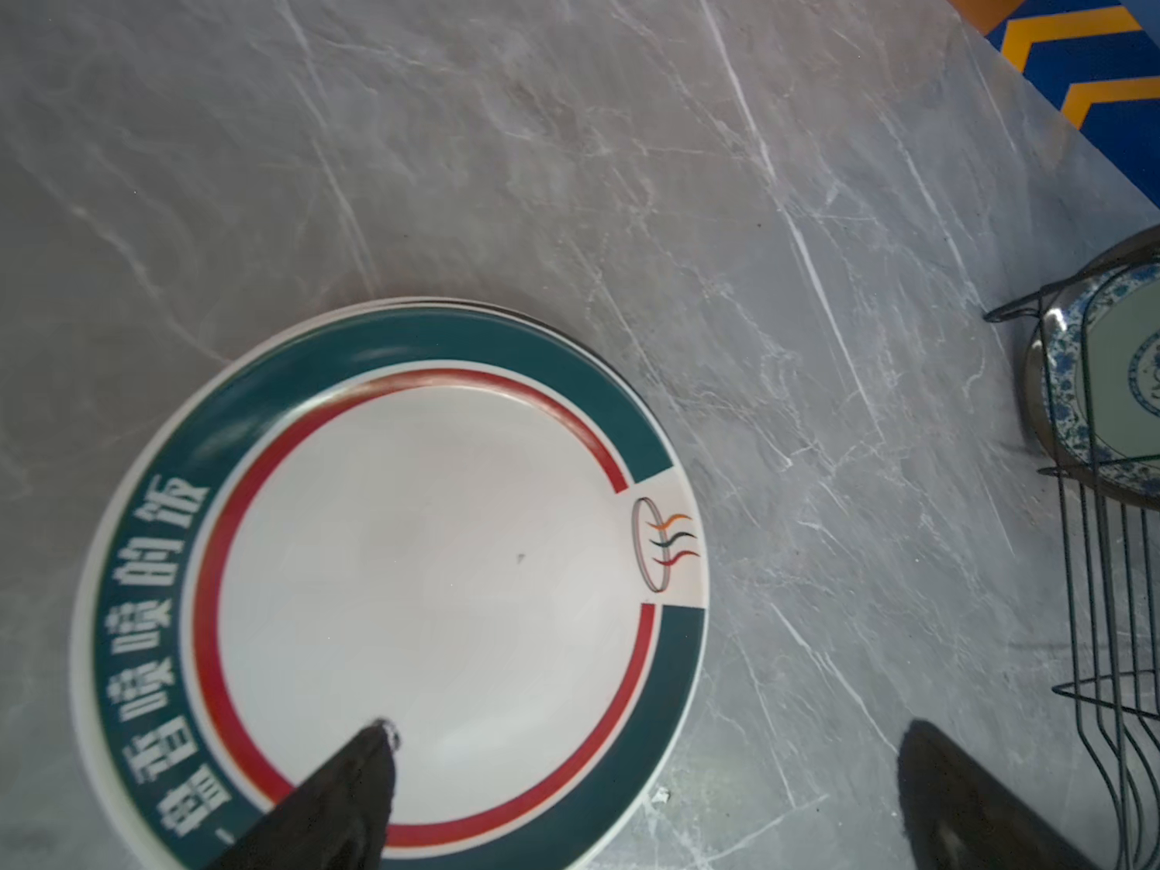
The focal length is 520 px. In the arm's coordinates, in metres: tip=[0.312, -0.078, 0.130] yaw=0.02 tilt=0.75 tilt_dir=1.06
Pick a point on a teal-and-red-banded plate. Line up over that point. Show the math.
Teal-and-red-banded plate: pixel (401, 531)
Going straight down, the gripper lands at: (526, 661)
Gap right in the image ≈ -0.041 m
Gap up in the image ≈ 0.040 m
Image right, in the arm's axes = (cos(yaw), sin(yaw)) = (cos(0.02), sin(0.02)) = (1.000, 0.020)
Image up, in the arm's axes = (-sin(yaw), cos(yaw)) = (-0.020, 1.000)
Move = gap right × image right + gap up × image up = -0.041 × (1.000, 0.020) + 0.040 × (-0.020, 1.000) = (-0.042, 0.039) m
New position = tip + move = (0.312, -0.078) + (-0.042, 0.039) = (0.270, -0.039) m
Distance to move = √((-0.042)² + 0.039²) = 0.057 m
Lined up before the move (within 0.02 m)? 0.057 ≥ 0.02, so no
